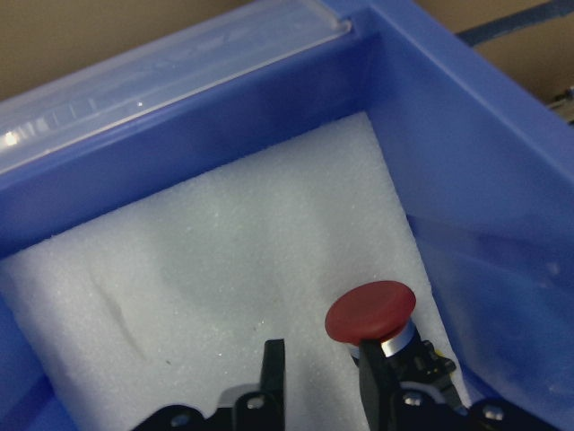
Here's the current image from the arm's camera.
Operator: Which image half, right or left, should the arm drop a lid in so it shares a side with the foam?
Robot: left
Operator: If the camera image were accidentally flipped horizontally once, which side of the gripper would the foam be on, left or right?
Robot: right
